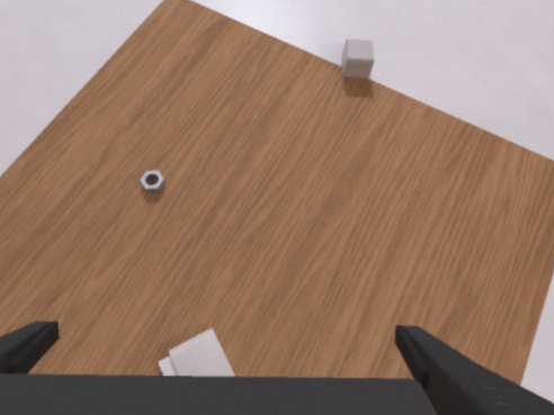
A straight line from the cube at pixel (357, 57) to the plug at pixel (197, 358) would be 224 millimetres long.
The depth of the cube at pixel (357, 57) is 326 millimetres.
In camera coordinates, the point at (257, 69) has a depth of 343 millimetres.
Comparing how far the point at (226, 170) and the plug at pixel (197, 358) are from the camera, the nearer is the plug at pixel (197, 358).
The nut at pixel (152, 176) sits 299 millimetres from the camera.
